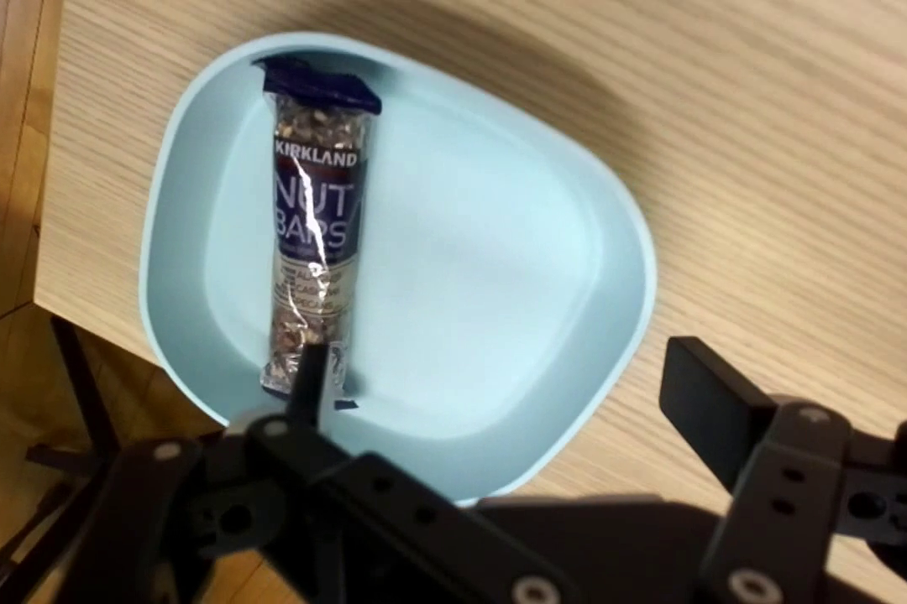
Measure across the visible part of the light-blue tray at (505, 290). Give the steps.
Physical size ≈ 19.0 cm
Edges: (152, 186), (637, 346)
Size in the image = sqrt((637 - 152)^2 + (346 - 186)^2) = 511 px
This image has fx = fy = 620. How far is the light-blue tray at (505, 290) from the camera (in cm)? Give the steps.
Depth = focal length * physical size / size in the image = 620 * 19.0 / 511 = 23.1 cm
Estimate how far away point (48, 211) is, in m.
0.282
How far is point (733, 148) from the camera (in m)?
0.202
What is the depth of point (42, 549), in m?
1.245
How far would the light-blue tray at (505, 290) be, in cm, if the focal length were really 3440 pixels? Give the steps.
Depth = focal length * physical size / size in the image = 3440 * 19.0 / 511 = 127.9 cm
